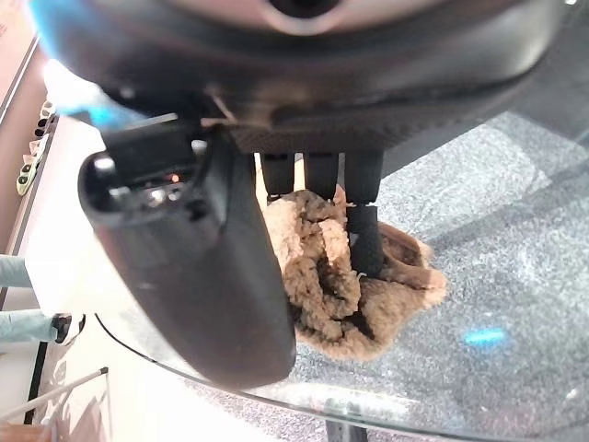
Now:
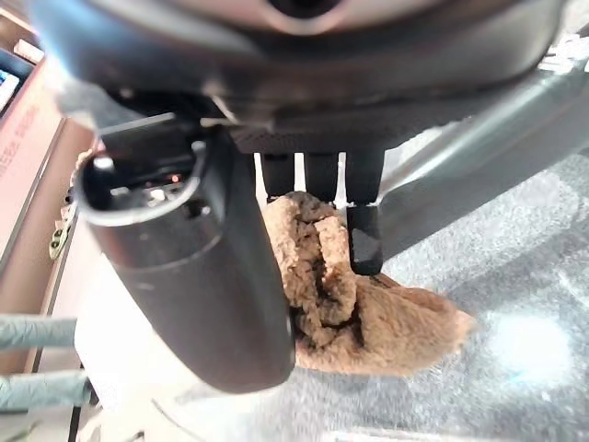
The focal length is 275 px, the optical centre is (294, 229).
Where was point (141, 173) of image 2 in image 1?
on the gripper
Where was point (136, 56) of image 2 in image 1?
on the gripper
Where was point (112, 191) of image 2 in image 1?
on the gripper
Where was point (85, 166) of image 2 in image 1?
on the gripper
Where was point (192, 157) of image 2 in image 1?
on the gripper
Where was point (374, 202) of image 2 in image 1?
on the gripper
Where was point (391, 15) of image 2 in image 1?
on the gripper
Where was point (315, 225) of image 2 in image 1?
moved
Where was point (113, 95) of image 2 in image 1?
on the gripper
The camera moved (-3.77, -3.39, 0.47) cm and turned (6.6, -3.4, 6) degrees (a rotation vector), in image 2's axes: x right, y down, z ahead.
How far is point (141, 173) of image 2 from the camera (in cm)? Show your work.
Match in image 1: it moves with the camera, so can't triangulate
Estimated depth ≈ 5.8 cm
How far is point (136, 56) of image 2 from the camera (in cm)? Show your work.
Match in image 1: it moves with the camera, so can't triangulate
Estimated depth ≈ 4.4 cm
